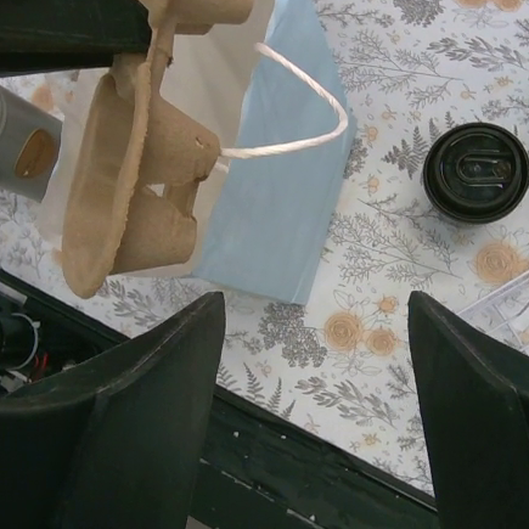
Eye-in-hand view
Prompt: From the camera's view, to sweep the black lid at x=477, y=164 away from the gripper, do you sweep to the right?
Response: yes

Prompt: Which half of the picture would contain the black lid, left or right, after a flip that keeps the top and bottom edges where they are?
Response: left

